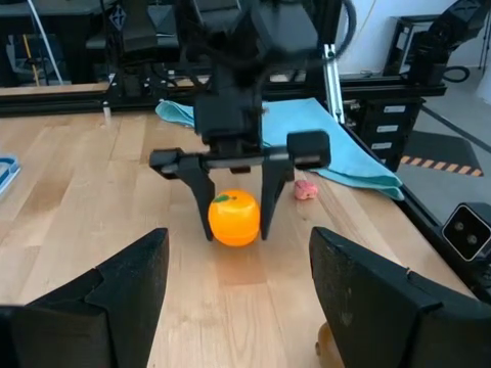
I need the distance from the fingertips to the orange fruit near column 232, row 216.
A) 16.5 in B) 3.8 in C) 7.9 in
Answer: C) 7.9 in
